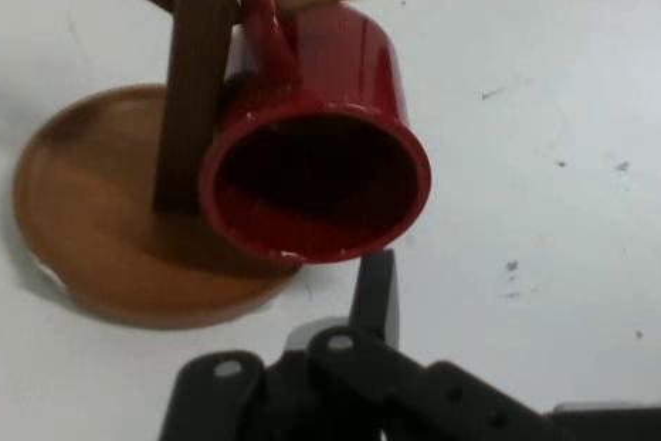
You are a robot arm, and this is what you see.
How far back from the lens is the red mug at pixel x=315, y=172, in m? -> 0.436 meters
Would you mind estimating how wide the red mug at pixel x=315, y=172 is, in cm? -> 8.8 centimeters
